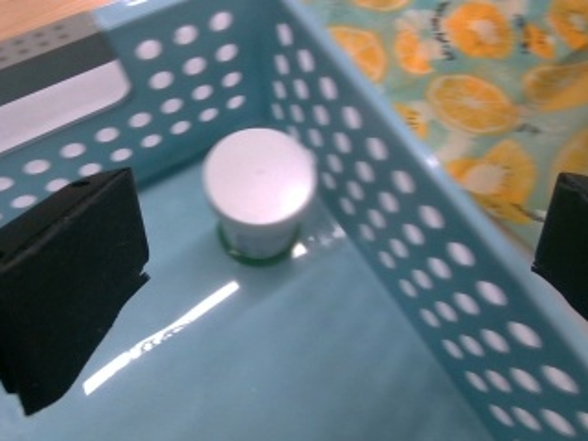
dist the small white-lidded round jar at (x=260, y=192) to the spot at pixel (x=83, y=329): 8 centimeters
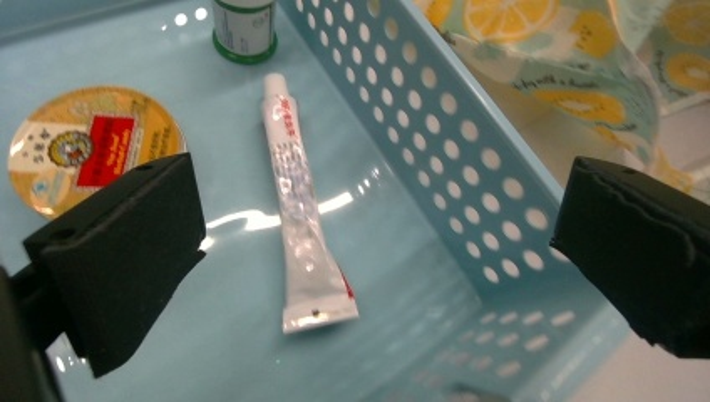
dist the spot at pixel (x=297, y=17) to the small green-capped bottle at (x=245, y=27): 5 centimeters
